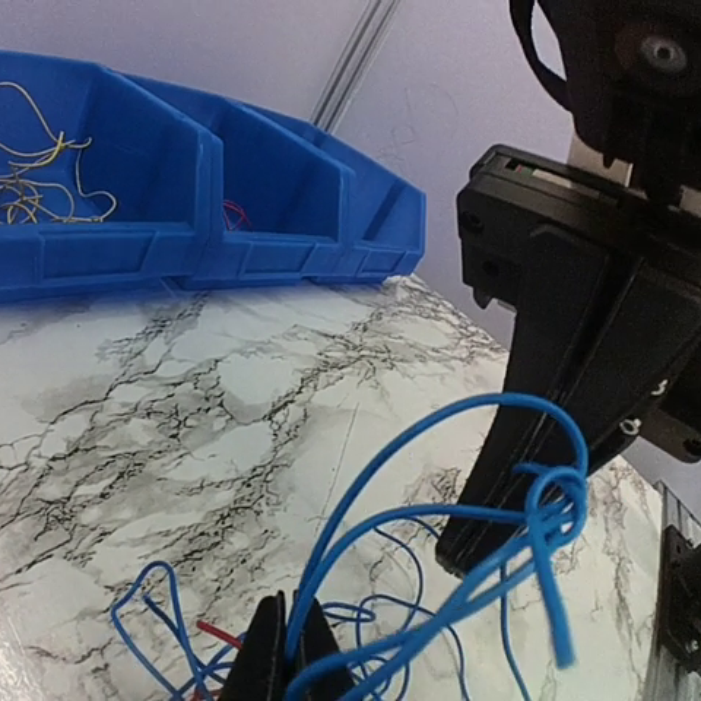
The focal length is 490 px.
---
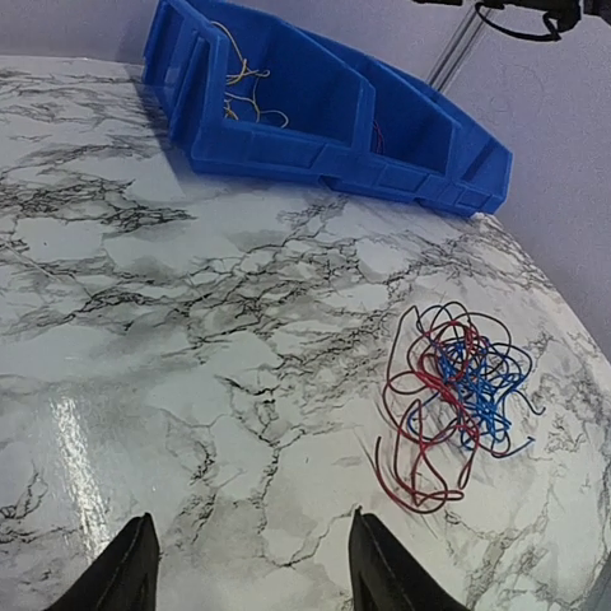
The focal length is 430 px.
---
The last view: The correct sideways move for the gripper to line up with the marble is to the left.
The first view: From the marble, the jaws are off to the right as seen in the photo.
